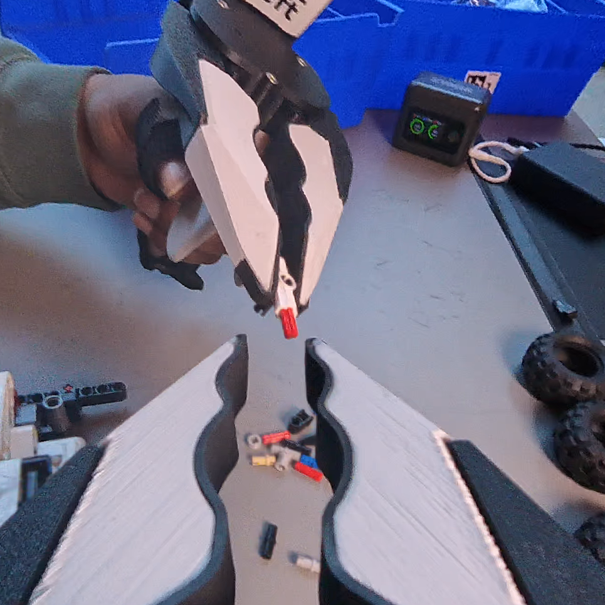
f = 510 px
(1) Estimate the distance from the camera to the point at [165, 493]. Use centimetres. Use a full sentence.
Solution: From the viewpoint of this photo, the point at [165, 493] is 7.9 centimeters away.
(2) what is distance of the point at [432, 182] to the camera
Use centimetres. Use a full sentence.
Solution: In camera coordinates, the point at [432, 182] has a depth of 51.0 centimeters.
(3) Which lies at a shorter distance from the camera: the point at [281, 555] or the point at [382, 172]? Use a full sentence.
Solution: Checking the point at [281, 555] against the point at [382, 172], the one with less depth is the point at [281, 555].
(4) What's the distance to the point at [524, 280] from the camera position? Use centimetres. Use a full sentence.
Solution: The point at [524, 280] lies at roughly 41.3 centimeters from the camera.
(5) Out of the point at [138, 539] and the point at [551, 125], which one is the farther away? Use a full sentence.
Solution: In terms of distance to the camera, between the point at [138, 539] and the point at [551, 125] the larger belongs to the point at [551, 125].
